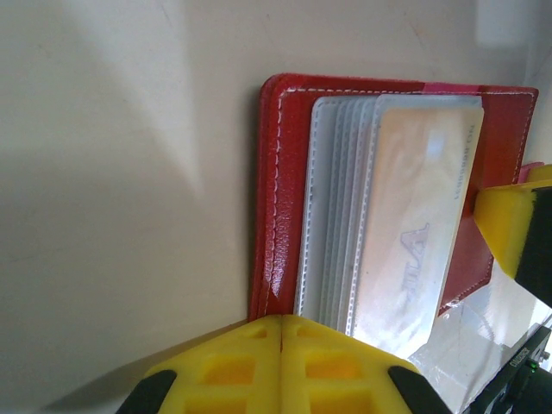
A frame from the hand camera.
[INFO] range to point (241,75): 3 inches
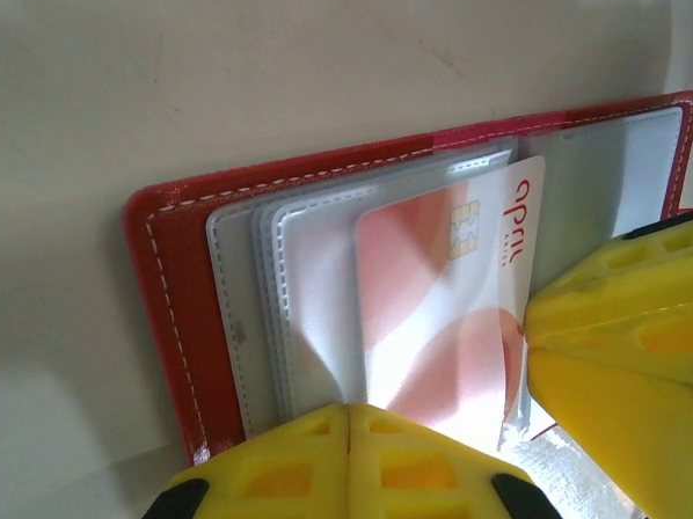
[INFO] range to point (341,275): 3 inches
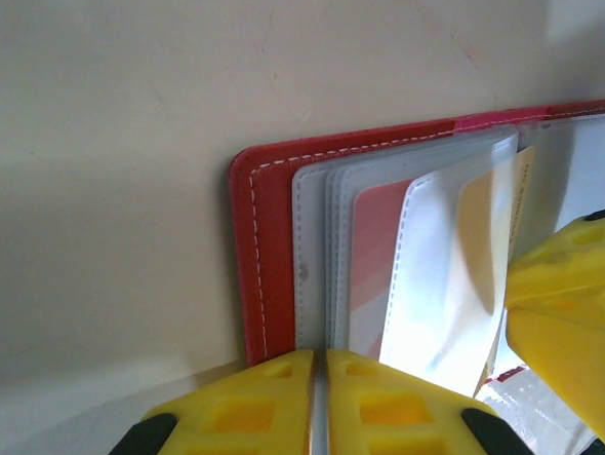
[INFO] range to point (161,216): 3 inches
